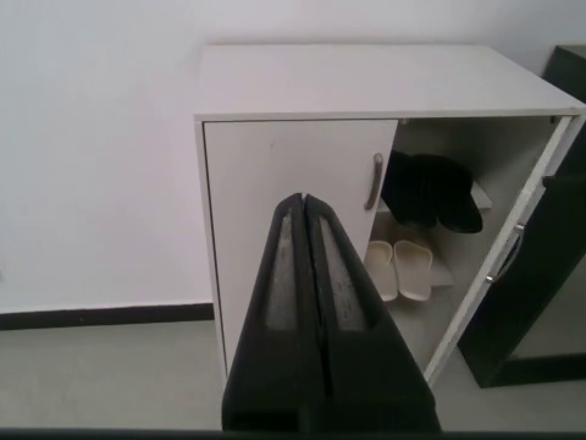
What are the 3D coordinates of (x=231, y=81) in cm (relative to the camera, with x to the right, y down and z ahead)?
(-7.9, -17.6, 50.5)

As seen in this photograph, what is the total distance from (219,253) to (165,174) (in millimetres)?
292

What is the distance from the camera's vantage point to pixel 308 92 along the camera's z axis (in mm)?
493

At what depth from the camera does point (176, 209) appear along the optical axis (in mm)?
829

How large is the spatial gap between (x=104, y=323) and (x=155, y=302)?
15.4cm

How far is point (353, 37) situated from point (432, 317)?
605 millimetres

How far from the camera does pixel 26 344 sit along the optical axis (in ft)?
3.198

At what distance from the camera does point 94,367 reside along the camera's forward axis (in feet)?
3.118

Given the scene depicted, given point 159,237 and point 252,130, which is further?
point 159,237

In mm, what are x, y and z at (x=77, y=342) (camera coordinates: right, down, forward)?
(-551, 314, 987)

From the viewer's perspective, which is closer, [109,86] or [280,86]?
[280,86]

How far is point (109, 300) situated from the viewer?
980mm

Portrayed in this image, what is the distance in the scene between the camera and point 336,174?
20.10 inches

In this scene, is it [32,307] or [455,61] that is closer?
[455,61]

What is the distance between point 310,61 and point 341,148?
173mm

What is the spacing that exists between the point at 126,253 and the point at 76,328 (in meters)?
0.308

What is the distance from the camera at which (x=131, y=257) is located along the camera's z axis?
0.899 metres

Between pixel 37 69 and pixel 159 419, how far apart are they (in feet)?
2.458

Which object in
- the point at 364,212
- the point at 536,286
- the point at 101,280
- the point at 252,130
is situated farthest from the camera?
the point at 101,280

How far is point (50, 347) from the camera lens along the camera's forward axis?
0.974 meters

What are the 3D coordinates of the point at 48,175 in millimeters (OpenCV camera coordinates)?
(-470, -86, 742)

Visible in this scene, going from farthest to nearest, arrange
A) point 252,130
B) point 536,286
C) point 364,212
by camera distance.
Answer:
point 536,286, point 364,212, point 252,130

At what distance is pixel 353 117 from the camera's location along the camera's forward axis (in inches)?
18.25
